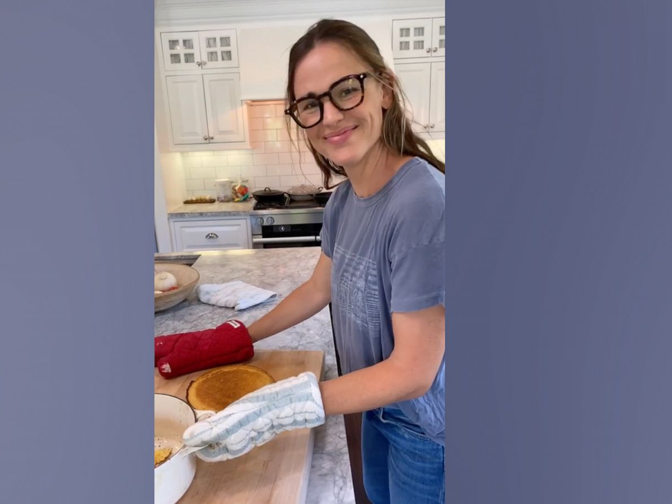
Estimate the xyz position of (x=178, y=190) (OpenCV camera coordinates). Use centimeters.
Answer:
(-123, -48, 342)

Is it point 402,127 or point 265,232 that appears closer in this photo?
point 402,127

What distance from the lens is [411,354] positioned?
27.3 inches

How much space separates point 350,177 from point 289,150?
9.01 feet

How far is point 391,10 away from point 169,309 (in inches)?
104

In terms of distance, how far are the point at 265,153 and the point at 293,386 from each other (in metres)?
3.03

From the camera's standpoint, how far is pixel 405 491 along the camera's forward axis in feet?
2.73

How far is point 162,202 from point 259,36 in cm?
132

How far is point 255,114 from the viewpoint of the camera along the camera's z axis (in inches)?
136

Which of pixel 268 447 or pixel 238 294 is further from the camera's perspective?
pixel 238 294

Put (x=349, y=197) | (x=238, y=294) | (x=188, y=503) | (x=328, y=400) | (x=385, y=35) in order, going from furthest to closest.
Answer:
(x=385, y=35), (x=238, y=294), (x=349, y=197), (x=328, y=400), (x=188, y=503)

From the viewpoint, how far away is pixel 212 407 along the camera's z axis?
76 cm

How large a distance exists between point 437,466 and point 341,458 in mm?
196

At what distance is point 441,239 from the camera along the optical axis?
671 mm

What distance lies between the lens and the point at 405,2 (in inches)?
118

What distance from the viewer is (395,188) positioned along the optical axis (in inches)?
30.5

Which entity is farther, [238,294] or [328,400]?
[238,294]

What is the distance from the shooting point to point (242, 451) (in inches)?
25.1

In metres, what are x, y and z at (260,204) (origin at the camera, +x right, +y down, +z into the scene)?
(-0.54, -0.34, 3.13)

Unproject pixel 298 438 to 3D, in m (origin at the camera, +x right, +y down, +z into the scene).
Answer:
(-0.06, 0.30, 0.72)

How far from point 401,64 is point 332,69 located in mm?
2558

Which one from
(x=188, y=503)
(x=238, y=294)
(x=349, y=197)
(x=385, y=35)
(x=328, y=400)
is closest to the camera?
(x=188, y=503)

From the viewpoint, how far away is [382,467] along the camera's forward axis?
97 centimetres
